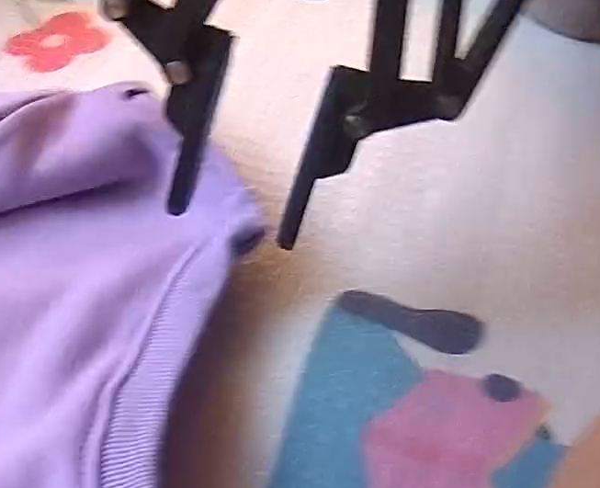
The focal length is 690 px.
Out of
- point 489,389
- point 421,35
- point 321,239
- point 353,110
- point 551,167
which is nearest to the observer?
point 353,110

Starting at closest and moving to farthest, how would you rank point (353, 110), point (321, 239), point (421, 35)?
point (353, 110) → point (321, 239) → point (421, 35)

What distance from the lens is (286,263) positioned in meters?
0.270

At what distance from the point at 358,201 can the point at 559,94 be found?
0.148 meters

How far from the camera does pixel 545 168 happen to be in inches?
12.39

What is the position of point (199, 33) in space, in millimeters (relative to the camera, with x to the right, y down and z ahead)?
(-27, -60, 185)

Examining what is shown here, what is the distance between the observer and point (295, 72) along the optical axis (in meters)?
0.346

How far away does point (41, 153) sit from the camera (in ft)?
0.860

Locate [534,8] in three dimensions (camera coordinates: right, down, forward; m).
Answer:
(0.143, -0.150, 0.392)

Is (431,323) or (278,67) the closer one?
(431,323)

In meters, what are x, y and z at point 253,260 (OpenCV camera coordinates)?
(-0.018, 0.006, 0.270)

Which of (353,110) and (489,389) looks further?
(489,389)

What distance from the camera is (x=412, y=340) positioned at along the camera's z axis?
0.251 metres

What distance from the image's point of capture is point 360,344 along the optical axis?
0.249 meters

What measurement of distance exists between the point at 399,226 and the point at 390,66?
114 mm

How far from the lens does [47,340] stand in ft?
0.750

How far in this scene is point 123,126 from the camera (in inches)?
10.66

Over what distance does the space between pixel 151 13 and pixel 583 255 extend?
0.670 ft

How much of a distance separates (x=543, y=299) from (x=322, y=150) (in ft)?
0.410

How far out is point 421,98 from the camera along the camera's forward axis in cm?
18.3

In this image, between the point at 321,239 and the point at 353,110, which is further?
the point at 321,239

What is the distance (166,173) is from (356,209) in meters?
0.080

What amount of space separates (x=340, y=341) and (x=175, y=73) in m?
0.116
